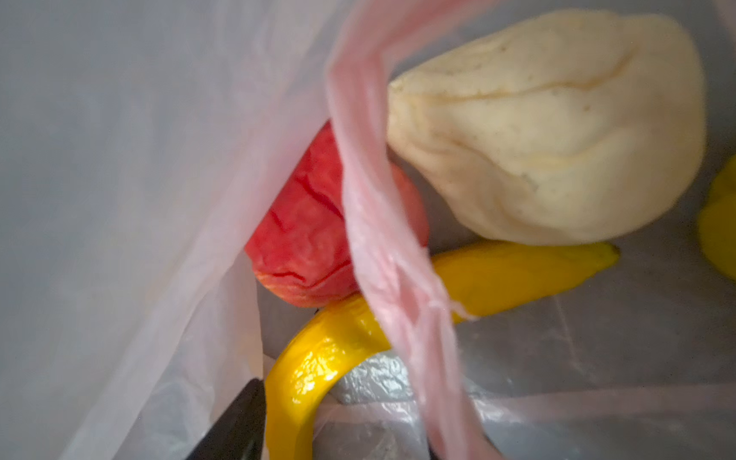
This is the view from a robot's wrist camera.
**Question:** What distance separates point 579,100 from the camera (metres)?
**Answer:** Roughly 0.081 metres.

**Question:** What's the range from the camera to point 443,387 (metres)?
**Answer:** It's about 0.087 metres away.

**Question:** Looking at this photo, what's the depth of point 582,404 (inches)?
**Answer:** Roughly 5.0 inches.

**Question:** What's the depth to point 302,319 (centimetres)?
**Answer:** Looks like 16.2 centimetres.

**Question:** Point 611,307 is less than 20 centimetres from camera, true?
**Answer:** Yes

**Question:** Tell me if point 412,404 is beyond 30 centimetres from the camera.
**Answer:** No

